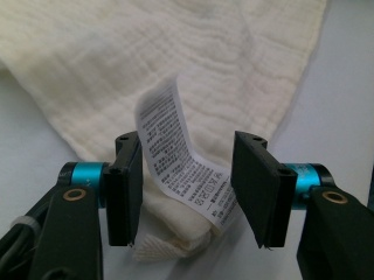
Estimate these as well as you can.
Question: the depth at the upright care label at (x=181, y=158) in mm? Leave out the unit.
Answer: 103

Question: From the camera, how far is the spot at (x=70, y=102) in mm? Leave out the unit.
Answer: 127

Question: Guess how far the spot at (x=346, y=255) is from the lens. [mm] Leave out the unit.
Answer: 52

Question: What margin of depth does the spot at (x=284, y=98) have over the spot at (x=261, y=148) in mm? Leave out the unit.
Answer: 71

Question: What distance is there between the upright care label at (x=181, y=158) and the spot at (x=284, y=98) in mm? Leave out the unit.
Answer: 89

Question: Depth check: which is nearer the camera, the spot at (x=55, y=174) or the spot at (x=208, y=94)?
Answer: spot at (x=55, y=174)

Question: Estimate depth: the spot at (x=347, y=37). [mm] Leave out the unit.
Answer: 204

